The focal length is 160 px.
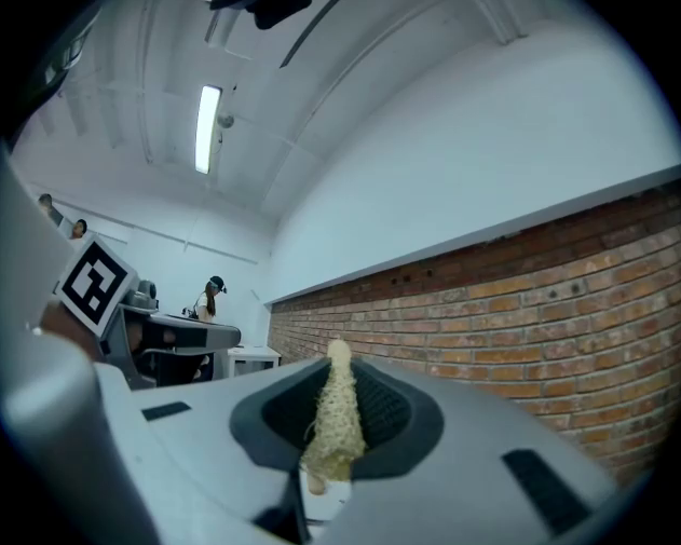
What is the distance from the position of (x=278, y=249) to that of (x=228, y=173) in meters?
1.493

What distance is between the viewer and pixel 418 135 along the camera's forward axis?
71.1cm

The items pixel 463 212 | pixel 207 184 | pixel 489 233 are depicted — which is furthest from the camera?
pixel 207 184

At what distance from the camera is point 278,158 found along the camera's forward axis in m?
1.856

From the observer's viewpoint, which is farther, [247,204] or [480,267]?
[247,204]

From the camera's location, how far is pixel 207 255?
88.22 inches

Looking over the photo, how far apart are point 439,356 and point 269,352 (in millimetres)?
1904

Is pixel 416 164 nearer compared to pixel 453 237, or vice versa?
pixel 453 237

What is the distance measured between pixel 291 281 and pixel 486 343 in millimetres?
1561

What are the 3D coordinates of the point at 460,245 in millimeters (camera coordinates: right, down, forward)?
(448, -104, 528)

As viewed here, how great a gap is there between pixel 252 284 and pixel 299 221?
4.702 feet

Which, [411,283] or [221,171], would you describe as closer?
[411,283]

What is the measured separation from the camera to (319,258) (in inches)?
48.79

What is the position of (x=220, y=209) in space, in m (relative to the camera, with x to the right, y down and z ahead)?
(-2.175, -1.153, 2.487)

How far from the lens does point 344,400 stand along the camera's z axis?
0.084 meters

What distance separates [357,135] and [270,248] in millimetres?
2325

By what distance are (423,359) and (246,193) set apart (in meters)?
3.232

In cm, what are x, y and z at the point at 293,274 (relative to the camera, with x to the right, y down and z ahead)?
(-48.5, 2.1, 162.7)

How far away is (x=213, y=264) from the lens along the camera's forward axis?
2269mm

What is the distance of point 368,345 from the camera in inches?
32.57

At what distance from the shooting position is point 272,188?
2355 mm

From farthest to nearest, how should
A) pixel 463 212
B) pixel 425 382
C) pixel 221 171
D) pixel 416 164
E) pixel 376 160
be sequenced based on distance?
pixel 221 171, pixel 376 160, pixel 416 164, pixel 463 212, pixel 425 382

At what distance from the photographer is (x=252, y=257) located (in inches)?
104.81
